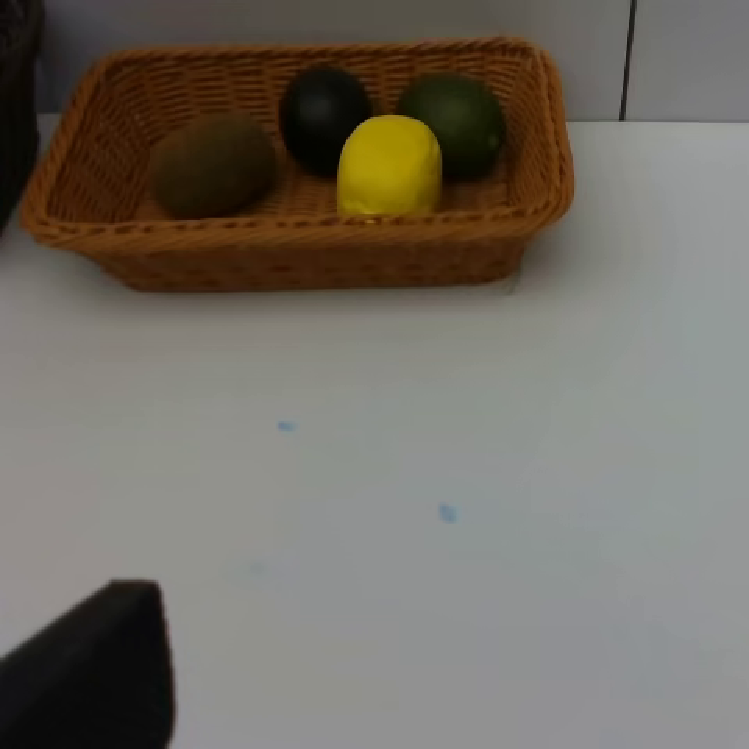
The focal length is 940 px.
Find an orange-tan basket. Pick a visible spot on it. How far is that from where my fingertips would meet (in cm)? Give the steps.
Where the fingertips would meet: pixel (536, 622), depth ≈ 12.0 cm
Orange-tan basket: pixel (311, 256), depth ≈ 50.5 cm
Forward = object depth − fingertip depth = 50.5 − 12.0 = 38.5 cm
Right of the fingertips ≈ -10.6 cm
Down from the fingertips ≈ -9.7 cm
Distance = √(forward² + right² + down²) = √(38.5² + (-10.6)² + (-9.7)²) = 41.1 cm
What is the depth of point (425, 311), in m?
0.53
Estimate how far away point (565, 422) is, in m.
0.48
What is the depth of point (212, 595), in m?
0.41
